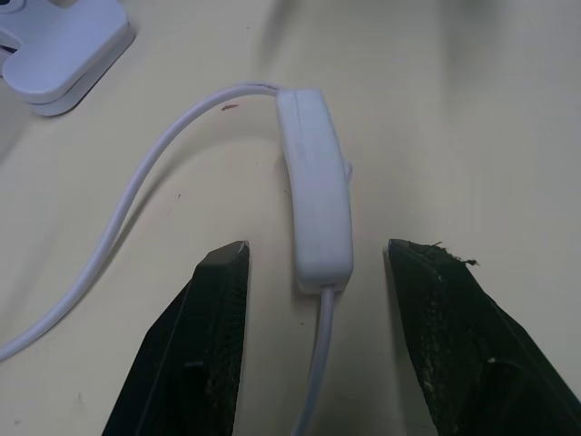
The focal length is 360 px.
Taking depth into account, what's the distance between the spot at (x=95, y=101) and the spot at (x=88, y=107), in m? Approx. 0.005 m
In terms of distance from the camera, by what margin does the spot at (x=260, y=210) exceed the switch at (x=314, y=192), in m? Approx. 0.032 m
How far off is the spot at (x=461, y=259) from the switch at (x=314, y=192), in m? Approx. 0.047 m
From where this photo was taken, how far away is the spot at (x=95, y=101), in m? Approx. 0.170 m
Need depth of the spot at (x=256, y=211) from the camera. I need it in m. Approx. 0.121 m
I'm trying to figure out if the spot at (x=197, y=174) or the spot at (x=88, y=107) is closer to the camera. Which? The spot at (x=197, y=174)
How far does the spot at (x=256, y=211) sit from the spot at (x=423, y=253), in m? Approx. 0.056 m
